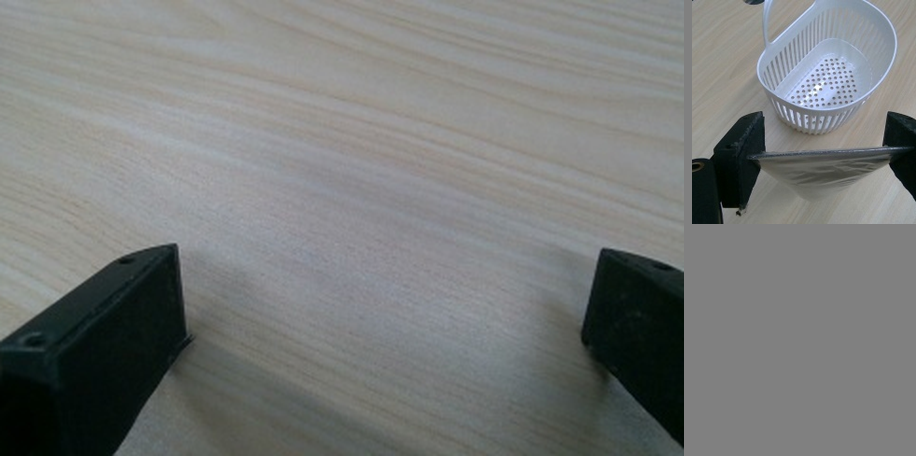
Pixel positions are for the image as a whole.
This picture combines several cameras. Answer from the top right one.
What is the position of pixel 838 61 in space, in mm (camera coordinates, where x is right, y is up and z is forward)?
(54, 79, 320)

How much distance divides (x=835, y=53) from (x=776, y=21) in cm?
12.6

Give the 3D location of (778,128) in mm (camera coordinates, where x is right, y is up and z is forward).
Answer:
(-35, -23, 282)

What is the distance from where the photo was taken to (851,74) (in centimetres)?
31.2

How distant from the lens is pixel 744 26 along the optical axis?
0.36 meters

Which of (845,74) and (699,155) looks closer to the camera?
(699,155)

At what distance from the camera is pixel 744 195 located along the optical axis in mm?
74

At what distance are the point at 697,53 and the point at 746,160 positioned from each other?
320 millimetres

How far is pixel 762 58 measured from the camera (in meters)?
0.21

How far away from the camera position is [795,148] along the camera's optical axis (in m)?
0.27

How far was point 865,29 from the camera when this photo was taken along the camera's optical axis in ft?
0.85

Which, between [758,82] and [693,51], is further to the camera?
[693,51]

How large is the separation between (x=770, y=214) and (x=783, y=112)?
12.3cm

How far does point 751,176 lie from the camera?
8.1 cm

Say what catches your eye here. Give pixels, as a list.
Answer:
- silvery flat pouch [819,170]

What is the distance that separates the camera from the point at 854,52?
0.990 feet

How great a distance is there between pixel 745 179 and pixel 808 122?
155mm

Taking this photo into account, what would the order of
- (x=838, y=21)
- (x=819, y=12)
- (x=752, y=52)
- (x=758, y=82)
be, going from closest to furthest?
(x=819, y=12) → (x=838, y=21) → (x=758, y=82) → (x=752, y=52)
